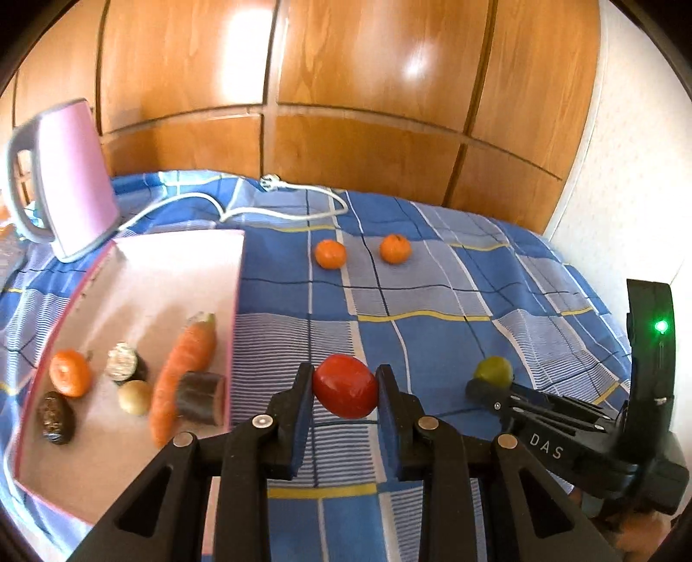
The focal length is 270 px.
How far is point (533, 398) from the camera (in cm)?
15.4
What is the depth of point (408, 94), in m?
0.37
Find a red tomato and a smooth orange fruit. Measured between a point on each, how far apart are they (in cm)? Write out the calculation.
Red tomato: pixel (344, 385), depth ≈ 10.7 cm
Smooth orange fruit: pixel (330, 254), depth ≈ 28.8 cm
Offset in the image plane ≈ 8.7 cm
Depth offset = 28.8 - 10.7 = 18.1 cm
Total distance = √(offset in the image plane² + depth offset²) = √(8.7² + 18.1²) = 20.1 cm
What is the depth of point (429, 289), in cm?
30.2
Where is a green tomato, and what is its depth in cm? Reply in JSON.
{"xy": [493, 369], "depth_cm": 17.5}
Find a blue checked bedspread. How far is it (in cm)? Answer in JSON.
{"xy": [481, 287], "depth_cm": 32.3}
